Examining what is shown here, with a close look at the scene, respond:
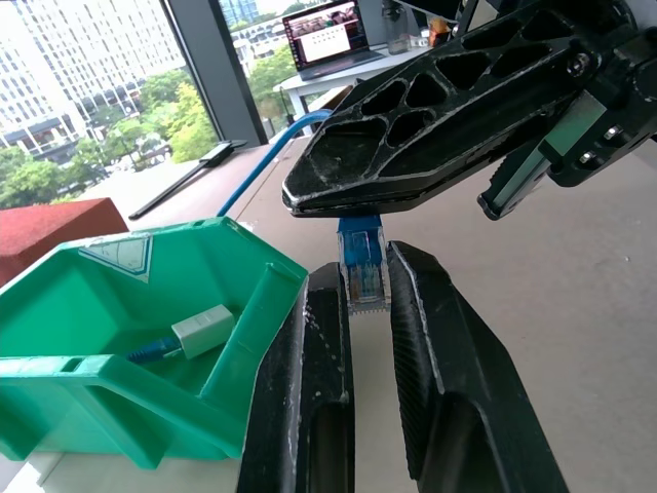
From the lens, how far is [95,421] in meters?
0.178

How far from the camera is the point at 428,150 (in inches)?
3.24

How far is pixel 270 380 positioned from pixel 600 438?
158 millimetres

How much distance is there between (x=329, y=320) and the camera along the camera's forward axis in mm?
70

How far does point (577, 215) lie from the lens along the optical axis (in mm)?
279

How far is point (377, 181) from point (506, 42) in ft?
0.148

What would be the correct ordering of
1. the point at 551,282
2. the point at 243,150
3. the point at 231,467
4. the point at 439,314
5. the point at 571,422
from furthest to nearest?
the point at 243,150 → the point at 551,282 → the point at 231,467 → the point at 571,422 → the point at 439,314

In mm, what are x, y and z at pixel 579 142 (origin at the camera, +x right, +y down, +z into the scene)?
(58, -25, 94)

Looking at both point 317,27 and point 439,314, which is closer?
point 439,314

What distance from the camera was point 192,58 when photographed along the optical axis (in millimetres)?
1091

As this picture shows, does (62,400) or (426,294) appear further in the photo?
(62,400)

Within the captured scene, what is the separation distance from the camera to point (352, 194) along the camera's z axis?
0.275 feet

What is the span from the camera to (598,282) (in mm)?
225

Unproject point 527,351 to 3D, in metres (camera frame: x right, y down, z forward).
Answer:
(0.097, 0.051, 0.200)

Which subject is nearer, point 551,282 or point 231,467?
point 231,467

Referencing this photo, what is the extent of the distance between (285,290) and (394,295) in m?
0.161

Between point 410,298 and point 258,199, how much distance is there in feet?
1.379

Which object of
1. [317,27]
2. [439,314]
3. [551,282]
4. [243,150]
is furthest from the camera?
[317,27]

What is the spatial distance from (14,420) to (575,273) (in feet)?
1.046

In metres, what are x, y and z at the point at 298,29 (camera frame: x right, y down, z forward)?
(-0.089, -0.594, 1.098)

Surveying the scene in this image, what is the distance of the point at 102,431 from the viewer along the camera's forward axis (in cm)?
19.5

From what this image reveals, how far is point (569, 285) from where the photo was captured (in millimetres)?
229

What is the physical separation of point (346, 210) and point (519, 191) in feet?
0.191
